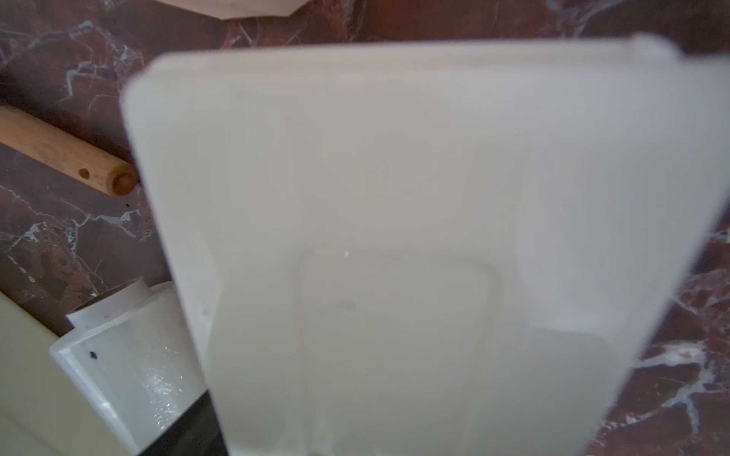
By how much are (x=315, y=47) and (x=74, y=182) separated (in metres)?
0.198

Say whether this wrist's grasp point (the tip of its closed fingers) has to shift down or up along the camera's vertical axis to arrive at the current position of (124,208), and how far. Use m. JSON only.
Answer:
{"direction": "up", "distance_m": 0.065}

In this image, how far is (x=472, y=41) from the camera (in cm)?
12.6

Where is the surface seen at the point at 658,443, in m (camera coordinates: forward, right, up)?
(0.184, 0.217, -0.143)

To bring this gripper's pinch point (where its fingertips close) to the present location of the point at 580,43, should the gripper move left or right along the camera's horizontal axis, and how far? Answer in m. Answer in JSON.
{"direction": "right", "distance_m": 0.103}

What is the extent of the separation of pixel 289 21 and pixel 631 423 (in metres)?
0.330

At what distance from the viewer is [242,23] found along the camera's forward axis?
138mm

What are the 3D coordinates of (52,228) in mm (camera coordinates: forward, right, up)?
(202, -240, 1)

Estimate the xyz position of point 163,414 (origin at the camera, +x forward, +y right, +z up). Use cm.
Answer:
(16.9, -12.8, -11.4)

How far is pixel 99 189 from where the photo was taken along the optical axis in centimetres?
15.9

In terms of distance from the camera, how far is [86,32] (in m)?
0.151

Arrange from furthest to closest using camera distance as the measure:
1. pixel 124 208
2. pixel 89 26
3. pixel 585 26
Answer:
pixel 124 208
pixel 89 26
pixel 585 26

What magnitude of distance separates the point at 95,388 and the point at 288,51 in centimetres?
20.9

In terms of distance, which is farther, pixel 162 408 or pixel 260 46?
pixel 162 408

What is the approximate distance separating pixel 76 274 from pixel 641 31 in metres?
0.395

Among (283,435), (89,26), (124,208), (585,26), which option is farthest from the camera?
(124,208)

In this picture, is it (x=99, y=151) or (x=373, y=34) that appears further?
(x=99, y=151)

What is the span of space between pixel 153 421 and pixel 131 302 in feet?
0.246

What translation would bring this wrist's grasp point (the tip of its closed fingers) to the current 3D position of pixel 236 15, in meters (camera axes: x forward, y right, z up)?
(0.034, -0.062, 0.152)

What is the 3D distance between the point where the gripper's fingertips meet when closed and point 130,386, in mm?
156

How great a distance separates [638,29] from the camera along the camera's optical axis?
0.116 metres

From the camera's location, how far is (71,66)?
158mm

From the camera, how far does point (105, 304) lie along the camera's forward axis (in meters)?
0.152

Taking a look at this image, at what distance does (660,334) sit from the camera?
15.9 centimetres

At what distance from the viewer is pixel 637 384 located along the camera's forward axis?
0.564 ft

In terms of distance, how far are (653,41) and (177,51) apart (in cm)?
24.0

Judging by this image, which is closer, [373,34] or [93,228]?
[373,34]
